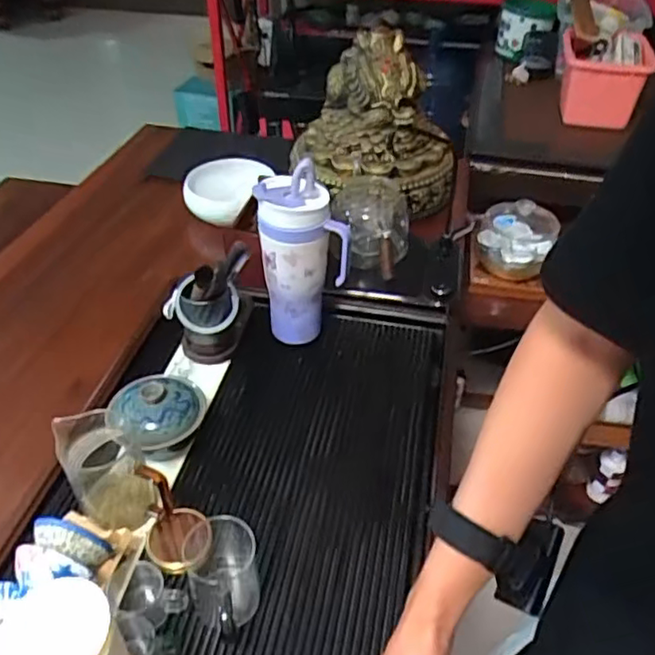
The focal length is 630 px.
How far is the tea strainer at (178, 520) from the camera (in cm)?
68.6
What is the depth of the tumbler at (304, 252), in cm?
91.3
